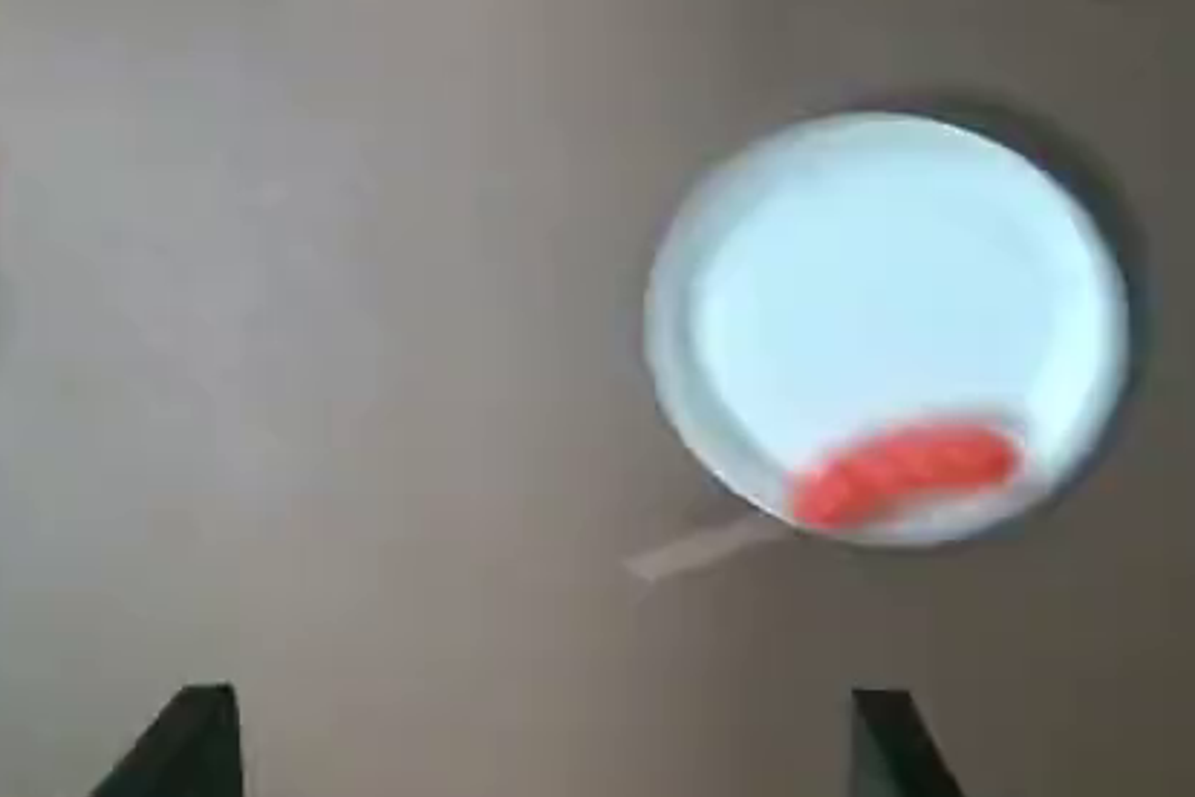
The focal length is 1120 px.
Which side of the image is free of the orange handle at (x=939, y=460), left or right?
left
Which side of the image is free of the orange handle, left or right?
left
